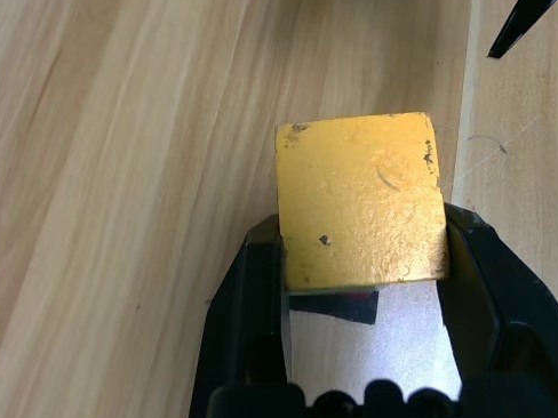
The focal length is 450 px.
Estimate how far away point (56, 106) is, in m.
0.27
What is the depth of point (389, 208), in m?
0.11
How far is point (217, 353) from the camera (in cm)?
8.1
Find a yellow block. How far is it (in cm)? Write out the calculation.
Pixel: (360, 201)
Edge pixels: (350, 117), (369, 285)
Size in the image = sqrt((369 - 350)^2 + (285 - 117)^2) = 169 px
Physical size: about 4.3 cm
Distance = focal length * physical size / size in the image = 450 * 4.3 / 169 = 11.4 cm
